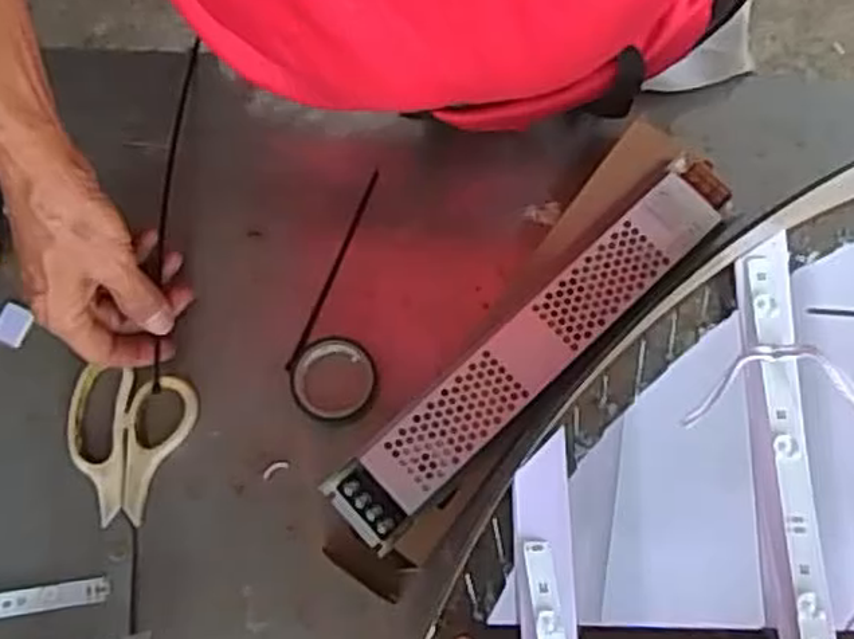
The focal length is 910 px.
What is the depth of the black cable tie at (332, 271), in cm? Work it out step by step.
Opposite edges: (378, 171), (288, 371)
Actual size ≈ 14.4 cm
Size in the image = √((378 - 288)² + (371 - 171)²) = 219 px
Depth = focal length × actual size / size in the image = 910 × 14.4 / 219 = 59.8 cm
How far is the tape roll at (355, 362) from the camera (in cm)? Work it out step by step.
Opposite edges: (290, 379), (378, 379)
Actual size ≈ 5.5 cm
Size in the image = 378 - 290 = 88 px
Depth = focal length × actual size / size in the image = 910 × 5.5 / 88 = 56.9 cm
